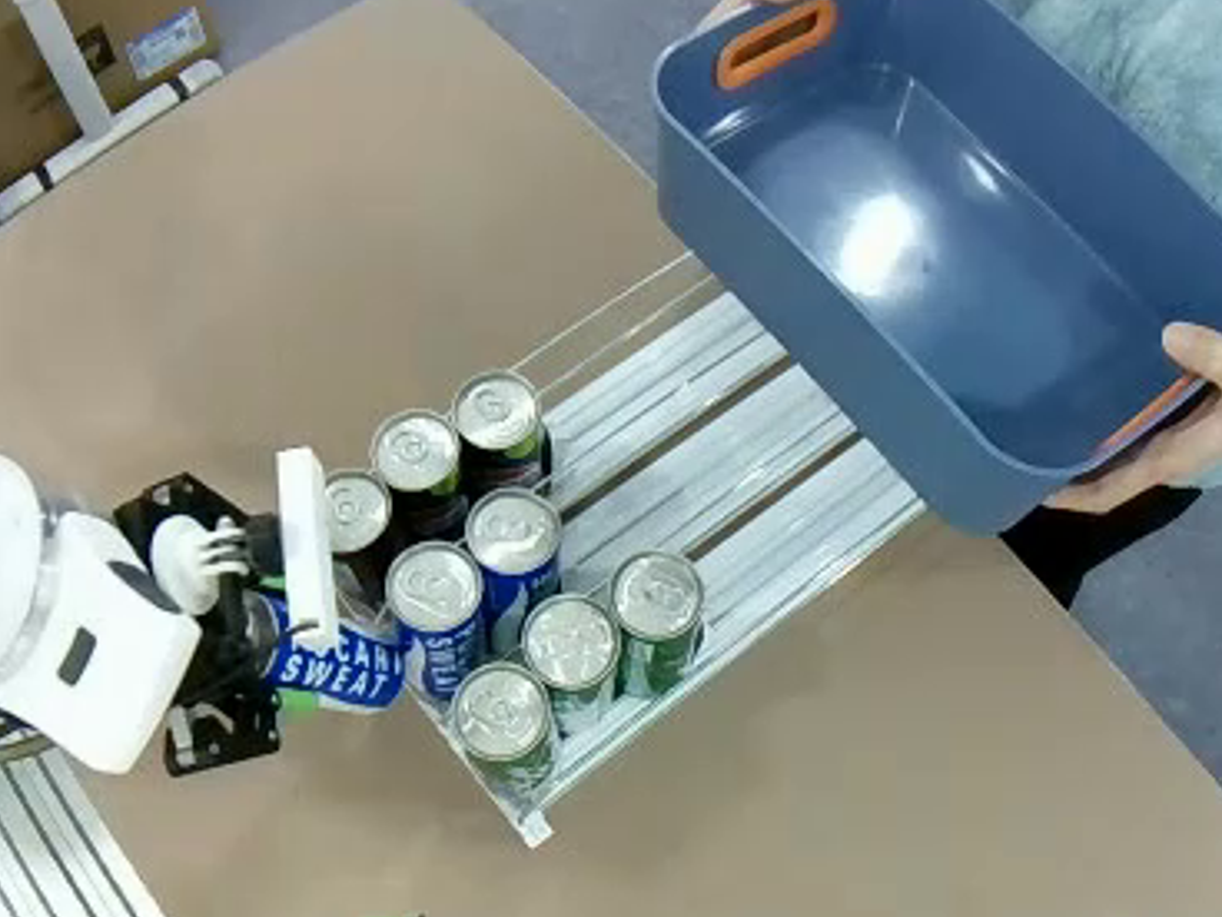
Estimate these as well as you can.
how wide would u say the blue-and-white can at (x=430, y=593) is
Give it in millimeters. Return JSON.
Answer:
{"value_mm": 44}
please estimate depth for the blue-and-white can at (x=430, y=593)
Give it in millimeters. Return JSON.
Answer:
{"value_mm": 621}
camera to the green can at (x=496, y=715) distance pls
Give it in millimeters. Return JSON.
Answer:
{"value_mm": 607}
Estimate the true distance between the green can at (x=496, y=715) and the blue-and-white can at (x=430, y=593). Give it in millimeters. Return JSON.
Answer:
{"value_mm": 76}
